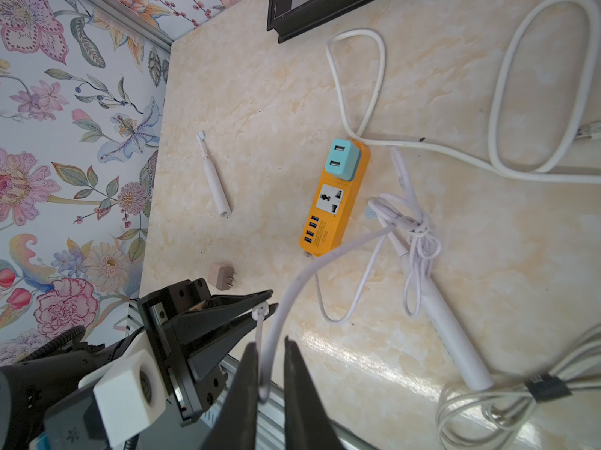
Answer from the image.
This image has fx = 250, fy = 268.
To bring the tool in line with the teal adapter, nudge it right.
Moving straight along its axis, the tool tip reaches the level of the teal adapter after 238 mm.
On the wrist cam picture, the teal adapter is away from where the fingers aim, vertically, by 11 mm up.
